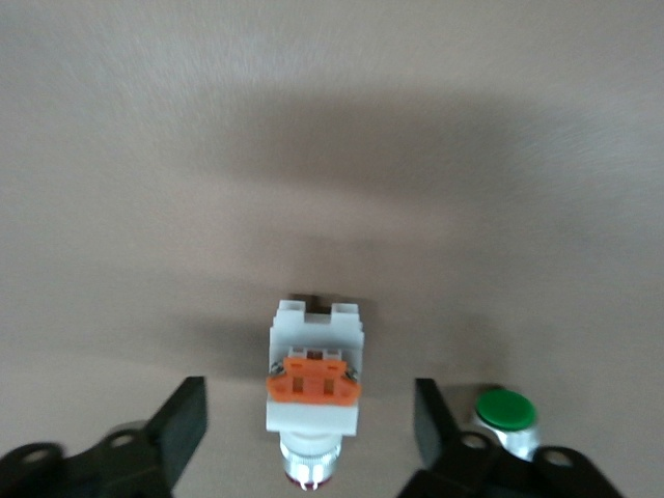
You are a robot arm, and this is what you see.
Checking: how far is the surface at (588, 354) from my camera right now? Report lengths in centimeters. 18.4 centimeters
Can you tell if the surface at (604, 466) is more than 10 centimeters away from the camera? yes
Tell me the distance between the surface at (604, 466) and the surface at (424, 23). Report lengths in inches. 9.0 inches
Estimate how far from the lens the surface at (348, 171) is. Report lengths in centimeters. 15.7 centimeters
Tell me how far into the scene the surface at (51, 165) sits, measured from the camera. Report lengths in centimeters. 15.5 centimeters
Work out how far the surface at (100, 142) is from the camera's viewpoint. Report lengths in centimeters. 15.3 centimeters
